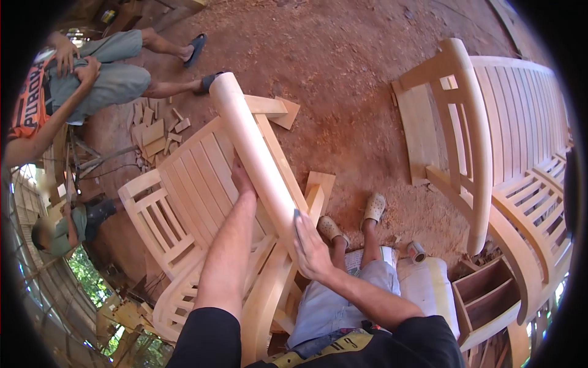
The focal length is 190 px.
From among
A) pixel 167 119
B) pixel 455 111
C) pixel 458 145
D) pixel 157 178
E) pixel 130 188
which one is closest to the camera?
pixel 455 111

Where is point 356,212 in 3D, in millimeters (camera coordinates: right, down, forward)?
(419, 115, 1138)

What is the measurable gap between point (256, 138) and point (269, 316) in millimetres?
449

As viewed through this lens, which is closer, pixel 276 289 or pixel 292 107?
pixel 276 289

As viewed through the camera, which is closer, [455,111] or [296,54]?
[455,111]

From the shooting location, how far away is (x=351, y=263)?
1080 mm

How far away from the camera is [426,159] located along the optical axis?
2.851 ft

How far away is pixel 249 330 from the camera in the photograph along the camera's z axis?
0.370 metres

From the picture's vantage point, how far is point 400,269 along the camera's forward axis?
3.572 ft

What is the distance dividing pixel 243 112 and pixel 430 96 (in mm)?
1019

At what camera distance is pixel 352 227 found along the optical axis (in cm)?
118.7

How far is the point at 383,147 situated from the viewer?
3.094ft

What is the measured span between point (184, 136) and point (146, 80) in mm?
777

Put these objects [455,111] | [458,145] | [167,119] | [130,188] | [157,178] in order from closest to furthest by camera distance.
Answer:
1. [455,111]
2. [458,145]
3. [130,188]
4. [157,178]
5. [167,119]

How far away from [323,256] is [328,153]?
729 millimetres

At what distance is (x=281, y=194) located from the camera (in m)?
0.446

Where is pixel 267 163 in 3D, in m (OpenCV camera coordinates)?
(-0.051, -0.069, 0.426)

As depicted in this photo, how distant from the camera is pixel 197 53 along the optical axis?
0.897 metres

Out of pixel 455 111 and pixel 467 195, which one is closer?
pixel 455 111

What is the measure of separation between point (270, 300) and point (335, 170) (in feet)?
2.629

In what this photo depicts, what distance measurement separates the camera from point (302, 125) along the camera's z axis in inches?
40.04

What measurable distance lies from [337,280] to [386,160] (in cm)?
80.7

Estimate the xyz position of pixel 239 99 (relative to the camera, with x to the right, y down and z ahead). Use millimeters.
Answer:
(-118, -219, 388)
